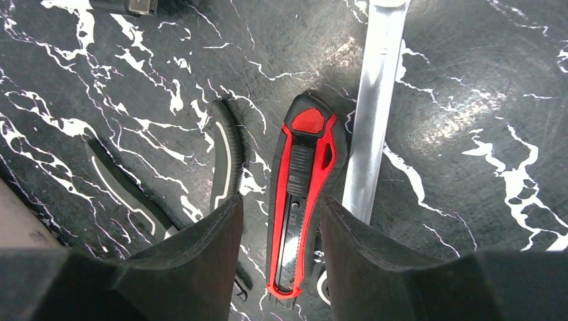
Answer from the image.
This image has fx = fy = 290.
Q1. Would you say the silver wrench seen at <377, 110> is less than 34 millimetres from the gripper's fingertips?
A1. no

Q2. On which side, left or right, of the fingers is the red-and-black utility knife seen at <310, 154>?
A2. right

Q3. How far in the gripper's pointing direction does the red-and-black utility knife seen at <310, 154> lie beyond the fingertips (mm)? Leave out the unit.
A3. 25

